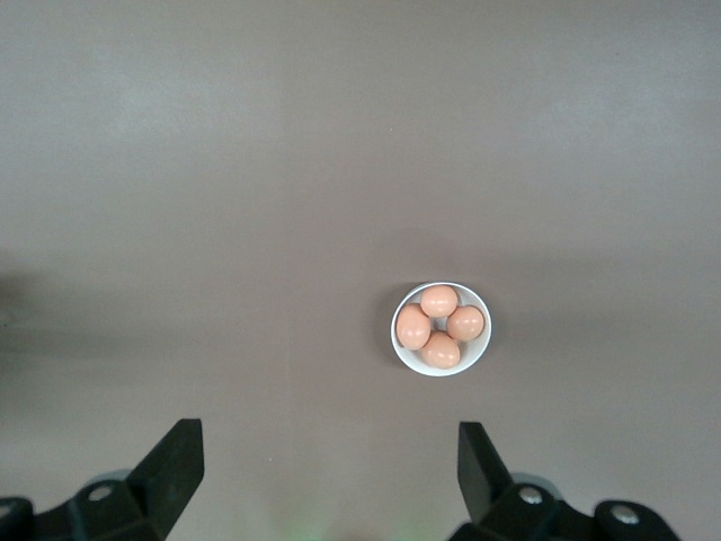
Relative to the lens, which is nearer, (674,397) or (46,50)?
(46,50)

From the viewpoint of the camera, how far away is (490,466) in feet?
0.387

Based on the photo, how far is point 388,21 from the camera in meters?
0.478

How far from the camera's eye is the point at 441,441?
1.975 ft

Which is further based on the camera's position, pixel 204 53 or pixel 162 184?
pixel 162 184

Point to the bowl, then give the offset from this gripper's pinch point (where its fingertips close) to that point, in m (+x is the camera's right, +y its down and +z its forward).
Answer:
[442, 329], offset (0.108, 0.011, 0.375)

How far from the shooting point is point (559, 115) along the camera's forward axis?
50.2 cm

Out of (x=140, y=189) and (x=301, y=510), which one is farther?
(x=301, y=510)

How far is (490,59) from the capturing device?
48.8 cm

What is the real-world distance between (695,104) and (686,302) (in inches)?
9.55

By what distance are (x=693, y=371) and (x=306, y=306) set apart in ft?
1.714

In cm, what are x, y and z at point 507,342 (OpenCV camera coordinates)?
(18.8, 9.1, 56.8)

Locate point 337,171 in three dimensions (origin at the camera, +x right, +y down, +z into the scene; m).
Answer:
(-0.031, -0.119, 0.516)

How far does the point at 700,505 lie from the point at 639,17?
2.173ft

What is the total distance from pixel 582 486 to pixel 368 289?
16.78 inches

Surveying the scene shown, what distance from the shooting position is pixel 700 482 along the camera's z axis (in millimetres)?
618

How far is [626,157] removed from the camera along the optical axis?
0.514m

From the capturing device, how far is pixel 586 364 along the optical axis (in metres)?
0.576
